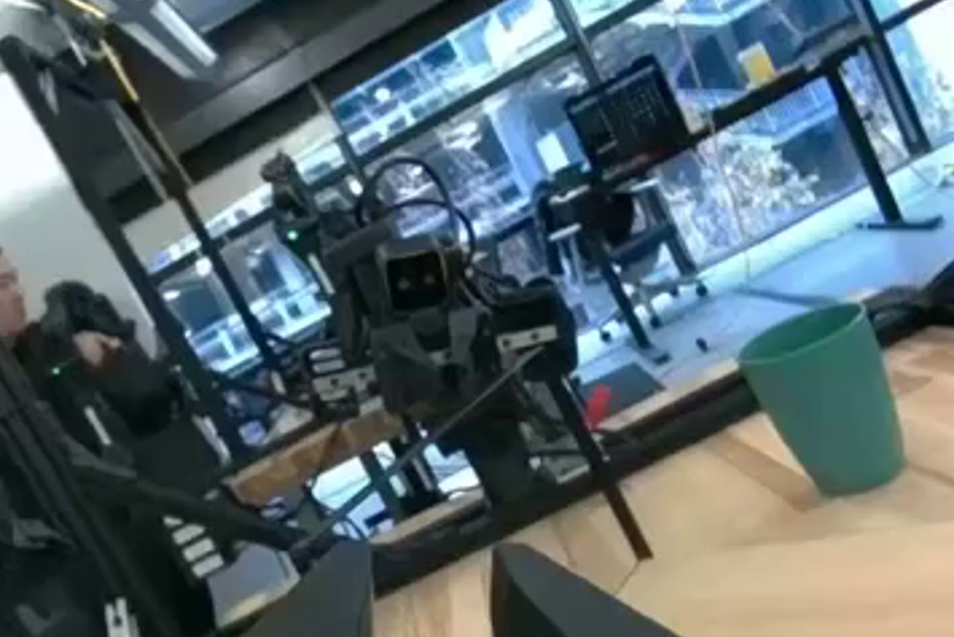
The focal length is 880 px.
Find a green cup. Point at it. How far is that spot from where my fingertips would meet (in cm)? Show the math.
Where the fingertips would meet: pixel (456, 578), depth ≈ 10.9 cm
Green cup: pixel (812, 366), depth ≈ 50.5 cm
Forward = object depth - fingertip depth = 50.5 - 10.9 = 39.6 cm
Right of the fingertips ≈ 24.6 cm
Down from the fingertips ≈ -5.4 cm
Total distance = √(forward² + right² + down²) = √(39.6² + 24.6² + (-5.4)²) = 46.9 cm
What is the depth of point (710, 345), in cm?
385.7
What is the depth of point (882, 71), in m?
4.179
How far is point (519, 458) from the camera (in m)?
0.764
